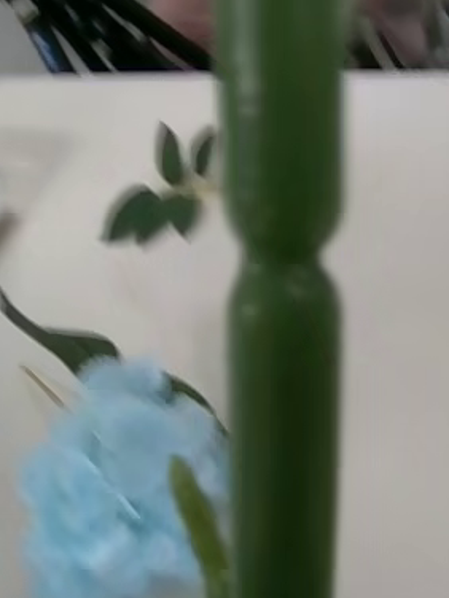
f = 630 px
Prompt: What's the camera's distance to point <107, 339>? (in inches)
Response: 20.1

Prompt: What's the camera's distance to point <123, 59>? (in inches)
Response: 45.7

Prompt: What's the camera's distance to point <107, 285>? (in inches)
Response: 22.3

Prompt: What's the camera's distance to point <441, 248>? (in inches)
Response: 14.8

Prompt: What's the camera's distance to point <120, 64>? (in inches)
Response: 45.7

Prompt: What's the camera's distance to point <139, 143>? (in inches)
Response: 26.7

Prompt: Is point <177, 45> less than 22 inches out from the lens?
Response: no

